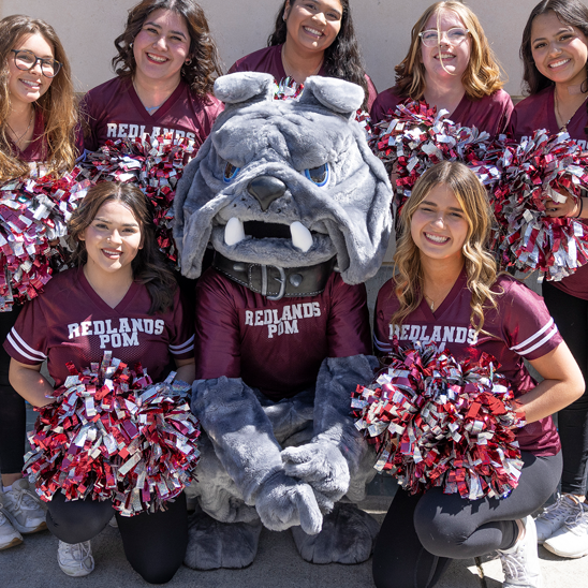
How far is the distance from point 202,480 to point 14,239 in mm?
1151

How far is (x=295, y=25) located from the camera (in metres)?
3.41

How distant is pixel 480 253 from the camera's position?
2706mm

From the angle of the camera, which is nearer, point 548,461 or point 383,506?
point 548,461

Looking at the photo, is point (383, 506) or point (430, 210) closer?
point (430, 210)

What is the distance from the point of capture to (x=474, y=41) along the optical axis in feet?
10.4

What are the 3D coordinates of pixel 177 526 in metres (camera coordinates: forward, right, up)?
(2.93, -0.45, -0.90)

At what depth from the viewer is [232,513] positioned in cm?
301

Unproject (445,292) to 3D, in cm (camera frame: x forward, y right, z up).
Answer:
(281, 57, 1)

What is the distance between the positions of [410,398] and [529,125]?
1321mm

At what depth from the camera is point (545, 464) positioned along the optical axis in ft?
9.23

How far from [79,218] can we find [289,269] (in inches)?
32.8

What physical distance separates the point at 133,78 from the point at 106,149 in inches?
17.6

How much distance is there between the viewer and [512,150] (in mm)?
2925

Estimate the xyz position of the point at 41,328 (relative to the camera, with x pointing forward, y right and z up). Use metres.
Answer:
(2.87, -0.98, -0.13)

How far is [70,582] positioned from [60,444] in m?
0.60

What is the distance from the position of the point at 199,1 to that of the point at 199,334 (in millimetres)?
2285

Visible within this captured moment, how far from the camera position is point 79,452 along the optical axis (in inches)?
104

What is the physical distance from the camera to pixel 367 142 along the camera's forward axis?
303cm

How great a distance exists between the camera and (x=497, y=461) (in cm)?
261
